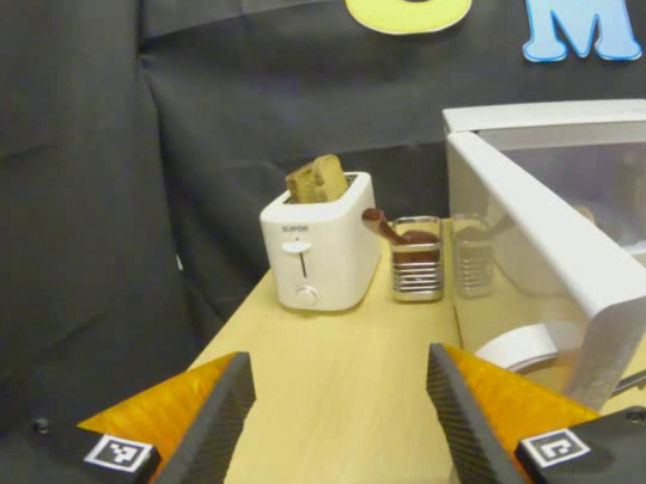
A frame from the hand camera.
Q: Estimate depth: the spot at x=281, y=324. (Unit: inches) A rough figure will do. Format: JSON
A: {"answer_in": 21}
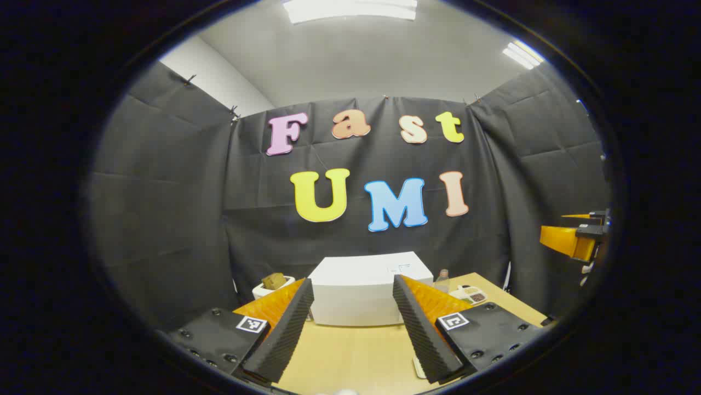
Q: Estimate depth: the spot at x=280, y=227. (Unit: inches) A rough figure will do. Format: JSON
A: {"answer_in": 39}
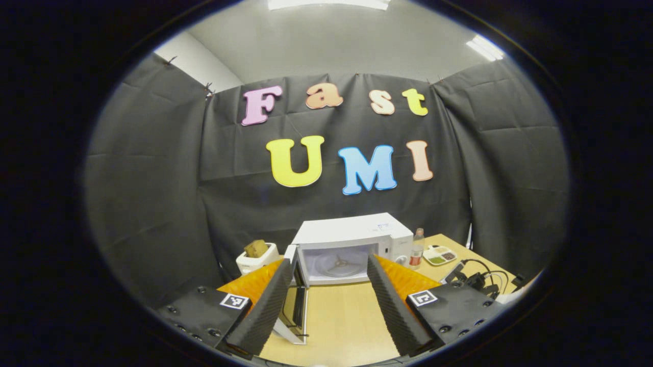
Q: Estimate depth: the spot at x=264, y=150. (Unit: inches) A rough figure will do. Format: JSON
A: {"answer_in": 38}
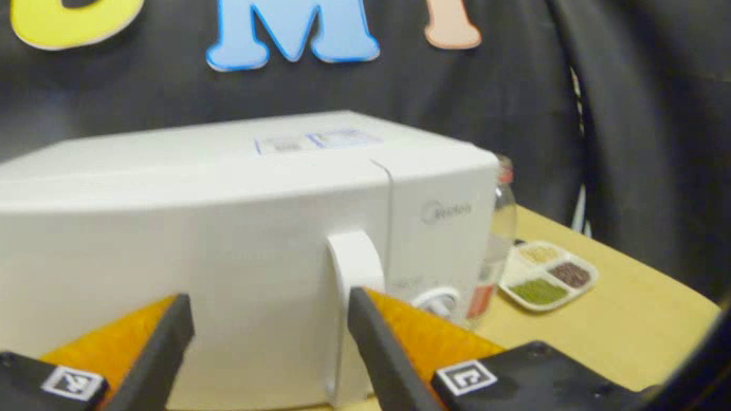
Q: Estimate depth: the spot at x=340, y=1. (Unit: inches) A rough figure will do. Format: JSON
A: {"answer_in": 24}
